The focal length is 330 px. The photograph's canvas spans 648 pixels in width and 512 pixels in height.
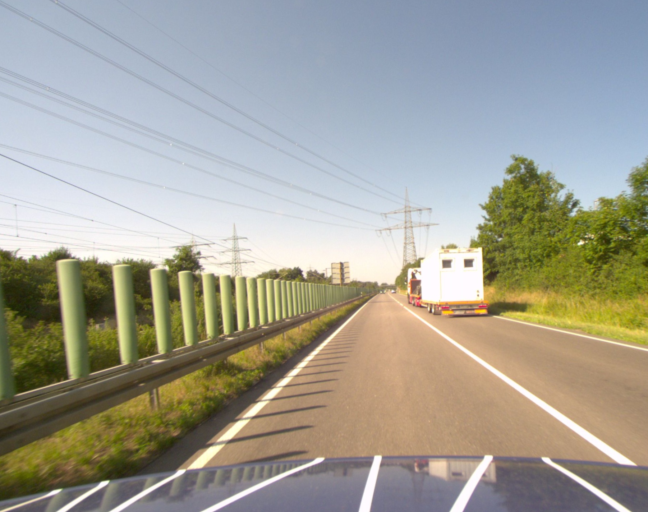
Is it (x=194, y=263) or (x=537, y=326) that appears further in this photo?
(x=194, y=263)

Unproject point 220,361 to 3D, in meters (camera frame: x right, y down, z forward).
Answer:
(-1.68, 1.81, 5.72)

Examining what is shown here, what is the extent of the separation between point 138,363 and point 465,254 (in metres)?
12.9

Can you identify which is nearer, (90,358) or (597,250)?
(90,358)

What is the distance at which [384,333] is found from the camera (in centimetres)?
1192

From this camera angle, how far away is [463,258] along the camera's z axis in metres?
14.6

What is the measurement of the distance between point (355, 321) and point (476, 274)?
262 inches

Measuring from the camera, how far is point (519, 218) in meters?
26.6

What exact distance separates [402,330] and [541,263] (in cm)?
1367

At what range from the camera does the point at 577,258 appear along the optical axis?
1626 cm

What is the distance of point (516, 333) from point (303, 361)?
7463 mm

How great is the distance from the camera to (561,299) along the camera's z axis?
1627 cm

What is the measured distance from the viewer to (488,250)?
14.4 metres

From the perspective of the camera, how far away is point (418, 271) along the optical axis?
3023cm

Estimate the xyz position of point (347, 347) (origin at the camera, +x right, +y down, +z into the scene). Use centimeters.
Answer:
(73, 272, 942)

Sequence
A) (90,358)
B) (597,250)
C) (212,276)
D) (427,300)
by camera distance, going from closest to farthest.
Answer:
(90,358) → (597,250) → (427,300) → (212,276)

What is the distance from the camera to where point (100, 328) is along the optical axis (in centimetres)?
818

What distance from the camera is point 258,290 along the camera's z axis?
884cm

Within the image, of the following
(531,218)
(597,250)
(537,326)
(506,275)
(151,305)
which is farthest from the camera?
(506,275)

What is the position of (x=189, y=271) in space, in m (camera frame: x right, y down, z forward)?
(-21.83, 2.93, 59.93)

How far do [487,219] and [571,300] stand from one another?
48.9ft

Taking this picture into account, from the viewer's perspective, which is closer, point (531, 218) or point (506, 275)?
point (531, 218)

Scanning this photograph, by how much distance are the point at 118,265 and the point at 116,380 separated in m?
51.3
